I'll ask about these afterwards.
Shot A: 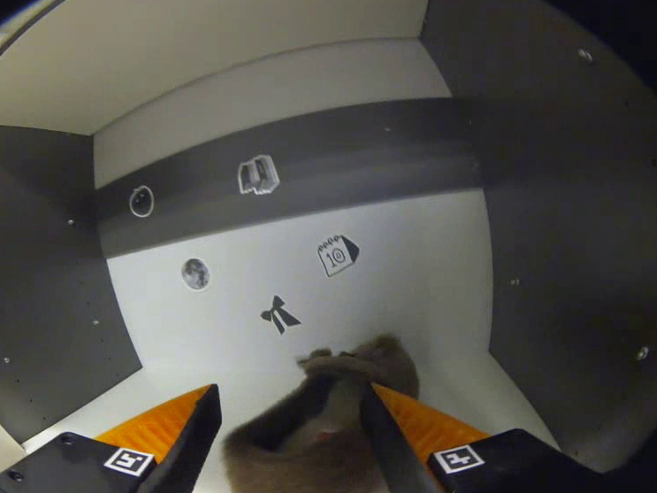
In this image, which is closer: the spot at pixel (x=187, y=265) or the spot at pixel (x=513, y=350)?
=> spot at pixel (x=513, y=350)
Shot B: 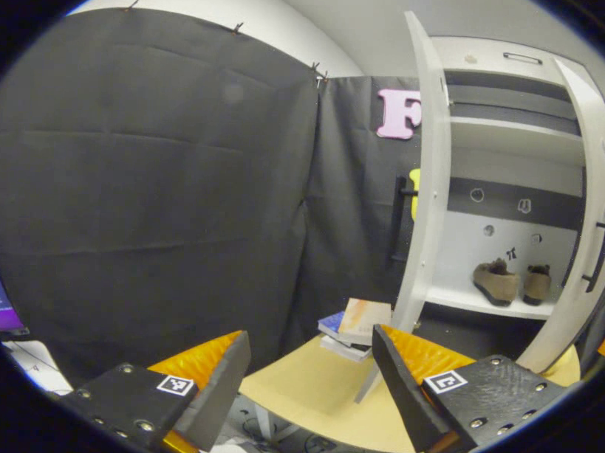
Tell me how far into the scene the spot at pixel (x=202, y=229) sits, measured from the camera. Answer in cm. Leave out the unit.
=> 77.7
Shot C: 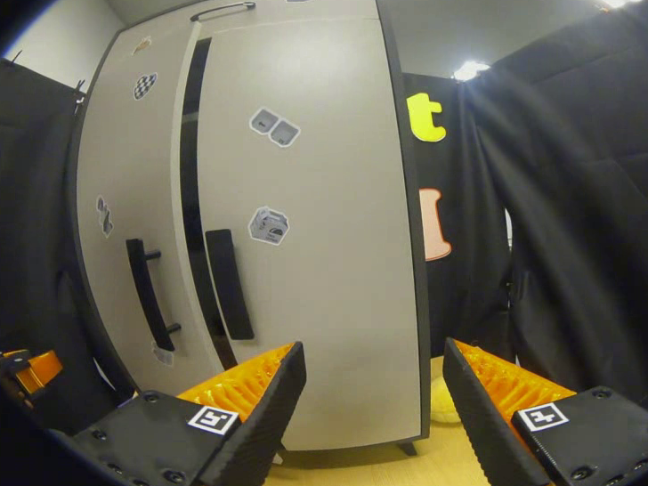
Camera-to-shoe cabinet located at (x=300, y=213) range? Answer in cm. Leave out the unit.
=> 28.5
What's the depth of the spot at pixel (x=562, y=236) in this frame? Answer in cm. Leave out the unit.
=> 69.8
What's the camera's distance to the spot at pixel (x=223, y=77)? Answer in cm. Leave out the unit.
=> 25.3
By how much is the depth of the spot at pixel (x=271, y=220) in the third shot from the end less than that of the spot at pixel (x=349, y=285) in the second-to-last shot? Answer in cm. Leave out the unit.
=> 89.7
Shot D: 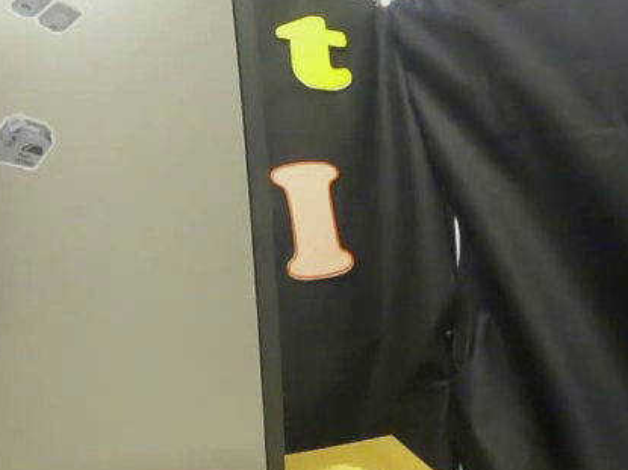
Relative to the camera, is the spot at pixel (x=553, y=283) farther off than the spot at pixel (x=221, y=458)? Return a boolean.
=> true
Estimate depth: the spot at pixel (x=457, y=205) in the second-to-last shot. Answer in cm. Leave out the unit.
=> 107.4
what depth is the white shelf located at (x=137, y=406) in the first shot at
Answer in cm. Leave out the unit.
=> 23.1
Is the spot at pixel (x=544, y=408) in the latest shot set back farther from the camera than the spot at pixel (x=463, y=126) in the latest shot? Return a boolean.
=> false
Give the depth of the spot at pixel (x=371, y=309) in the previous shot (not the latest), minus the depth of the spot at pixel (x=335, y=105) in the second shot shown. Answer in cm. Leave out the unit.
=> -85.5
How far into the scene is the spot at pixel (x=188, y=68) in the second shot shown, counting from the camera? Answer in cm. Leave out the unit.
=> 57.1
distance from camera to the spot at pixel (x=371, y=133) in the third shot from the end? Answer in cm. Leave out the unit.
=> 106.8
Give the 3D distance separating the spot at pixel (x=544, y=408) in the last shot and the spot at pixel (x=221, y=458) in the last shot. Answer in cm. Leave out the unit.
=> 80.5
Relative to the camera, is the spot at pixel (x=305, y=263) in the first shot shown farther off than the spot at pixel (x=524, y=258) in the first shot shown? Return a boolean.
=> true
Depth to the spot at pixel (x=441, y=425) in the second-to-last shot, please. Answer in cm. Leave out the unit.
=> 55.8
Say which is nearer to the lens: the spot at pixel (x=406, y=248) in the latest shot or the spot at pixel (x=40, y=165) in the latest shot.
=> spot at pixel (x=40, y=165) in the latest shot
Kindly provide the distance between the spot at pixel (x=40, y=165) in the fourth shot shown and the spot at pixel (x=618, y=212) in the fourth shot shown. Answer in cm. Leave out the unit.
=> 89.2
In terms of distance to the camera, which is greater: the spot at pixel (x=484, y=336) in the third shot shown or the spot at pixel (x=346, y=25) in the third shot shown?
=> spot at pixel (x=484, y=336) in the third shot shown
